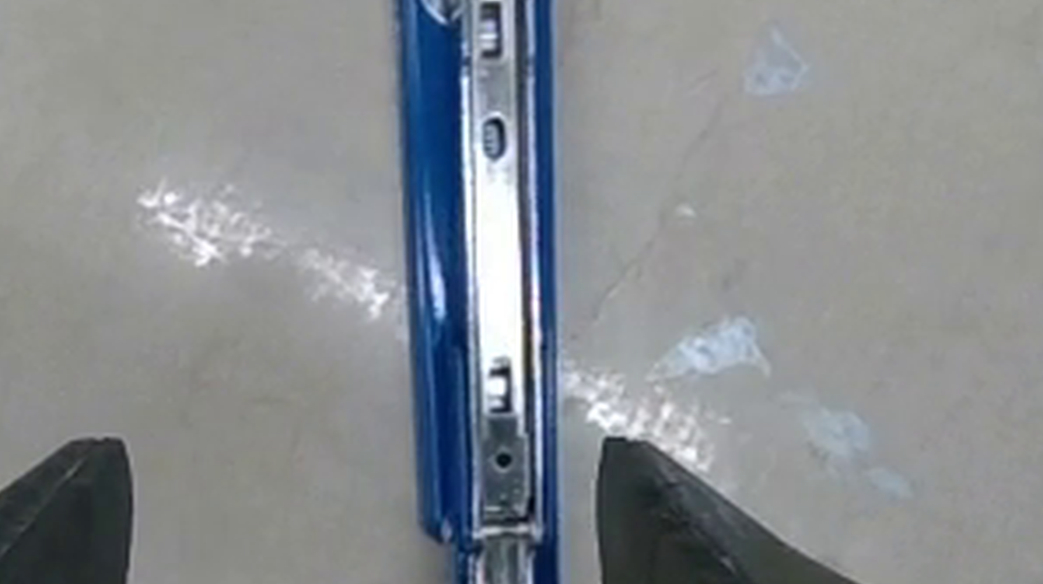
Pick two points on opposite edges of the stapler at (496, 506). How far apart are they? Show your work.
Actual span: about 3.3 cm
Endpoints: (421, 509), (557, 505)
Span in pixels = sqrt((557 - 421)^2 + (509 - 505)^2) = 136 px
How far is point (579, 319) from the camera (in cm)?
33.2
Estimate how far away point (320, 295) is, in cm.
32.6
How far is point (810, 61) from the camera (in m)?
0.338
